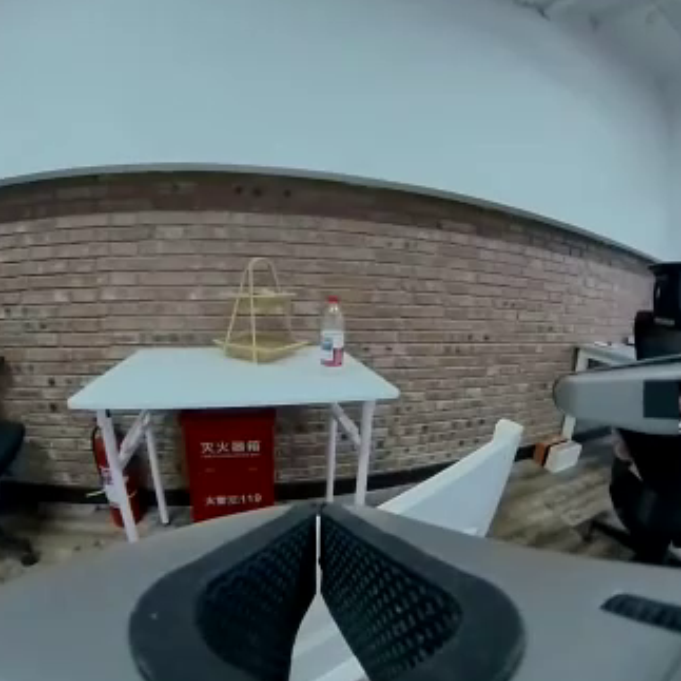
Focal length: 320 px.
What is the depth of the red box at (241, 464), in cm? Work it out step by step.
True size: about 34.0 cm
Opposite edges: (185, 466), (274, 463)
Size in pixels = sqrt((274 - 185)^2 + (466 - 463)^2) = 89 px
Depth = focal length * true size / size in pixels = 320 * 34.0 / 89 = 122.2 cm
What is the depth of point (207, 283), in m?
1.19
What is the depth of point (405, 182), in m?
1.13
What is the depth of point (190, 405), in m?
0.68
